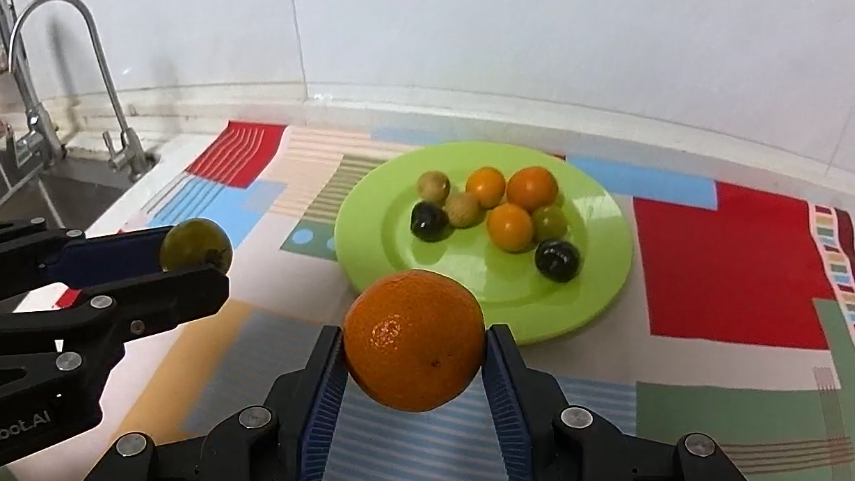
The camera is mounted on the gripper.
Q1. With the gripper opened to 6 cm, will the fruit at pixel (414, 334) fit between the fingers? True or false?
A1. true

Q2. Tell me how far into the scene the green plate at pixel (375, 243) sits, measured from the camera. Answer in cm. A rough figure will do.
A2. Roughly 31 cm from the viewpoint.

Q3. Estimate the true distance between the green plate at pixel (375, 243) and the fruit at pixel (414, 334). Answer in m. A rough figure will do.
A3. I get 0.21 m.

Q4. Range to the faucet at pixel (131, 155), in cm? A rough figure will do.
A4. It's about 45 cm away.

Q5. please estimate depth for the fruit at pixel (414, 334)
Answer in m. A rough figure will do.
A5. It's roughly 0.10 m from the lens.

